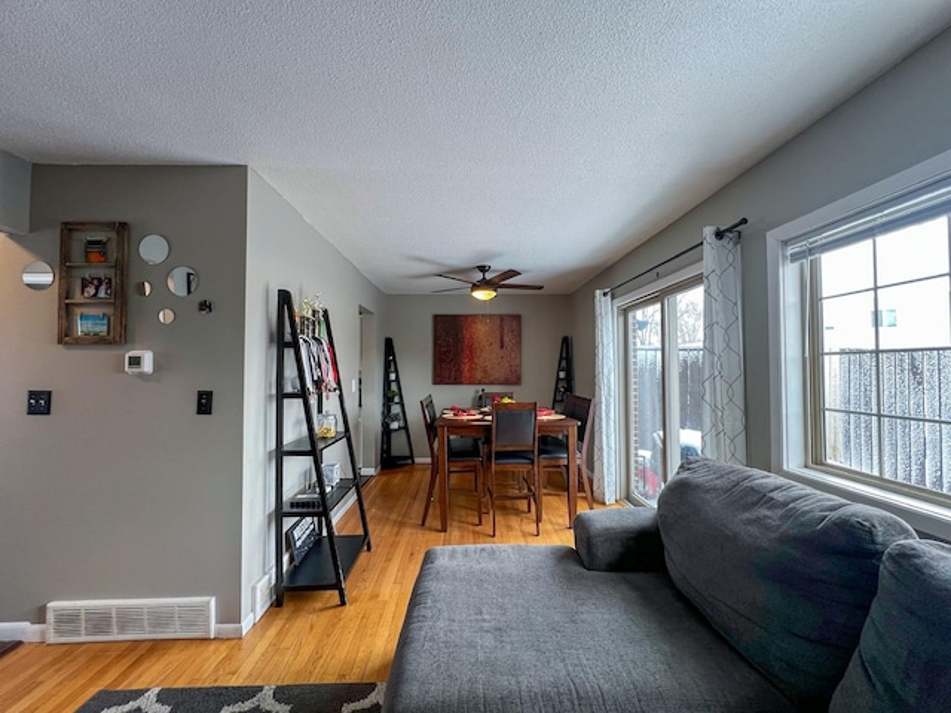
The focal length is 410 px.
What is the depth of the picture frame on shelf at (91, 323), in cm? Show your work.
Edges: (76, 325), (109, 325)
Physical span ~ 15.8 cm
Apparent span = 109 - 76 = 33 px
Depth = focal length * physical span / apparent span = 410 * 15.8 / 33 = 196.3 cm
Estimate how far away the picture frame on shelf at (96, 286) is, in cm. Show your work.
Edges: (80, 286), (112, 286)
Physical span ~ 15.4 cm
Apparent span = 112 - 80 = 32 px
Depth = focal length * physical span / apparent span = 410 * 15.4 / 32 = 197.3 cm
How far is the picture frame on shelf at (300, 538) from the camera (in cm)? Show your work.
Edges: (315, 519), (289, 555)
Physical span ~ 26.8 cm
Apparent span = sqrt((315 - 289)**2 + (555 - 519)**2) = 44 px
Depth = focal length * physical span / apparent span = 410 * 26.8 / 44 = 249.7 cm
